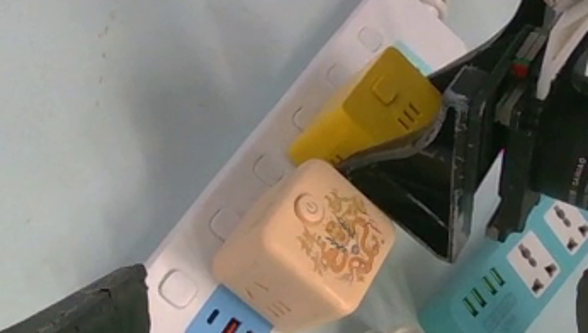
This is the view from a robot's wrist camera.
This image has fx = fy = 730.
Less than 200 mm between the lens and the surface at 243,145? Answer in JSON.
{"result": false}
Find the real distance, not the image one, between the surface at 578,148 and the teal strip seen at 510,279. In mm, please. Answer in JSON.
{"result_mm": 165}
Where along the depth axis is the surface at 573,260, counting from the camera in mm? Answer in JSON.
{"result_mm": 470}
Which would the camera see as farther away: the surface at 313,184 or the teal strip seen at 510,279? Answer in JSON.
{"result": "teal strip seen at 510,279"}
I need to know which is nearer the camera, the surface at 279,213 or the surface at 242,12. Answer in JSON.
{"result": "surface at 279,213"}
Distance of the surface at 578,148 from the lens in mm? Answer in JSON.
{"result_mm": 294}
